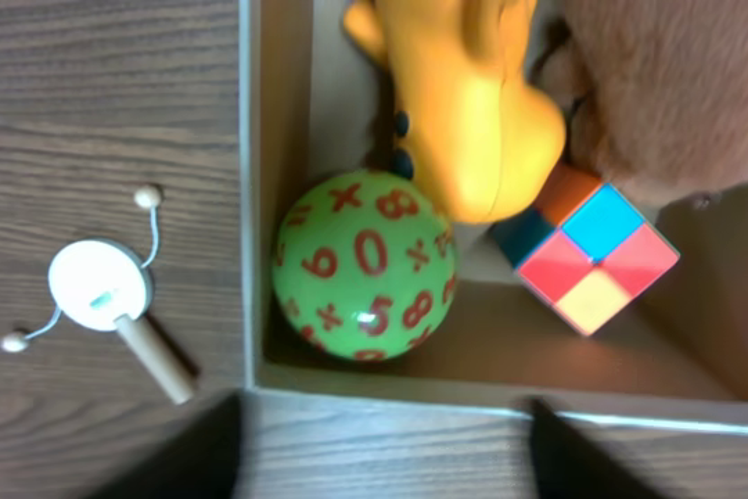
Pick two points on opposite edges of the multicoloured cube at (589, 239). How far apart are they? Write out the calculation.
True size ≈ 5.0 cm
Edge pixels: (534, 291), (628, 203)
Size in the image = sqrt((628 - 534)^2 + (291 - 203)^2) = 129 px
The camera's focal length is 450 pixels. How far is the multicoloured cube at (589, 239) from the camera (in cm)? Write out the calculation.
Depth = focal length * true size / size in the image = 450 * 5.0 / 129 = 17.4 cm
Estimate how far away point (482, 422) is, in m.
0.280
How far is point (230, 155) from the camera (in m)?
0.220
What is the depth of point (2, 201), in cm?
22.7
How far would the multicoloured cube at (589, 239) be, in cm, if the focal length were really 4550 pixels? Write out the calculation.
Depth = focal length * true size / size in the image = 4550 * 5.0 / 129 = 176.4 cm
